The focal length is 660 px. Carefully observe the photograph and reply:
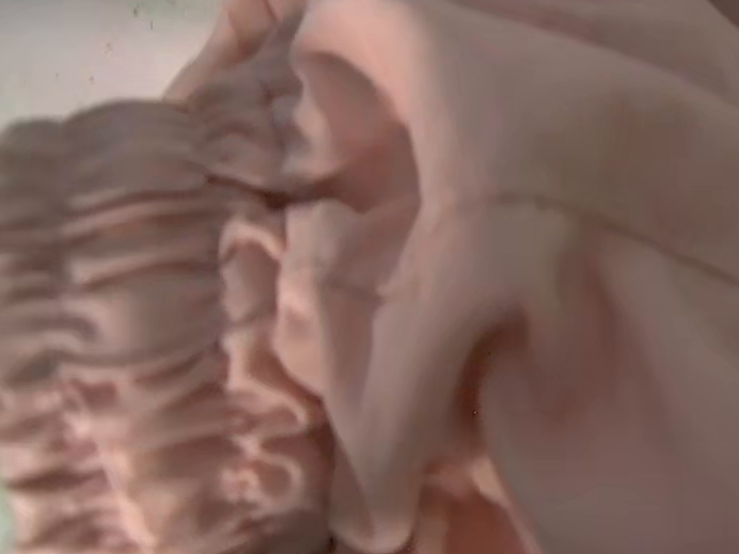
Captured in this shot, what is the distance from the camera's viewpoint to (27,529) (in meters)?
0.106

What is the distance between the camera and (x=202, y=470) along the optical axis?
4.07 inches

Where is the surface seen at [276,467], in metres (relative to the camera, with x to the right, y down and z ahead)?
(-0.011, 0.024, 0.103)

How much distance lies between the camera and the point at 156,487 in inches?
4.03

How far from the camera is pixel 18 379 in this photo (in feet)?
0.342

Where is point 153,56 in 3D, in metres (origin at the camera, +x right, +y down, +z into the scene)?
(-0.078, -0.081, 0.287)

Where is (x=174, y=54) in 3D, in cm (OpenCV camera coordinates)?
(-6.9, -8.0, 27.8)

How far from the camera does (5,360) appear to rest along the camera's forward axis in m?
0.104

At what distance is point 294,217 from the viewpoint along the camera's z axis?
10.1cm

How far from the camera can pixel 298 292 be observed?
98 millimetres

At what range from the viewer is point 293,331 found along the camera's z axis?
99 millimetres

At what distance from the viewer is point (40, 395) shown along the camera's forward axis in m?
0.104
